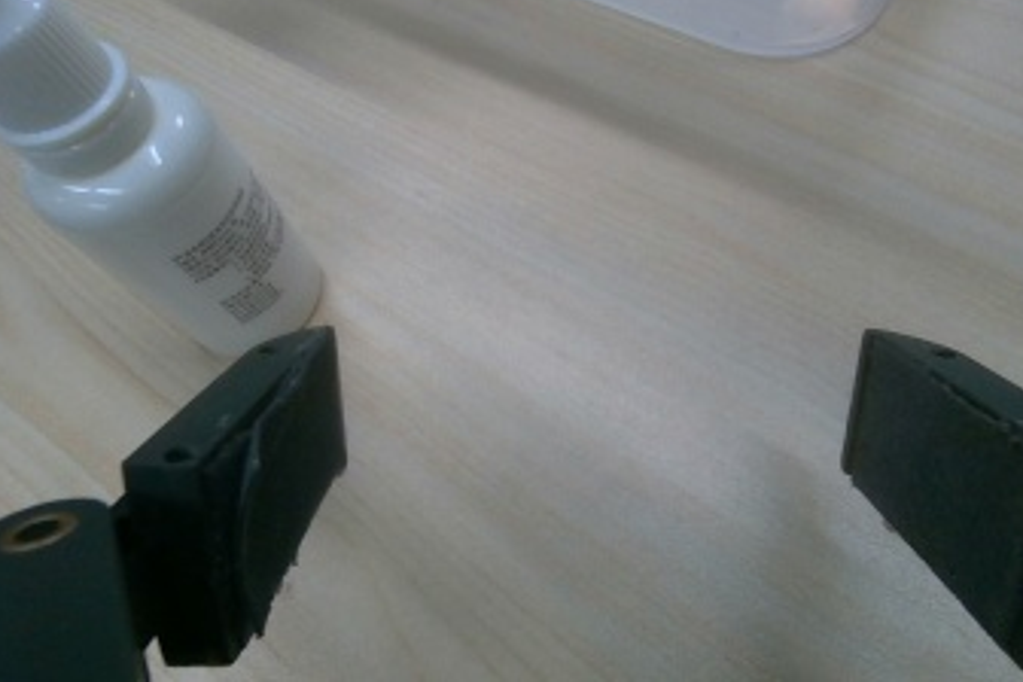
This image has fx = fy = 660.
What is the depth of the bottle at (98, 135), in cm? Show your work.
Actual size ≈ 2.6 cm
Edge pixels: (37, 210), (148, 76)
Size in pixels = √((148 - 37)² + (210 - 76)²) = 174 px
Distance from the camera = focal length · actual size / size in pixels = 660 · 2.6 / 174 = 9.9 cm
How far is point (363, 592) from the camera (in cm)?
11.5
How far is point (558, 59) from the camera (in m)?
0.17
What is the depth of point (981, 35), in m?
0.16
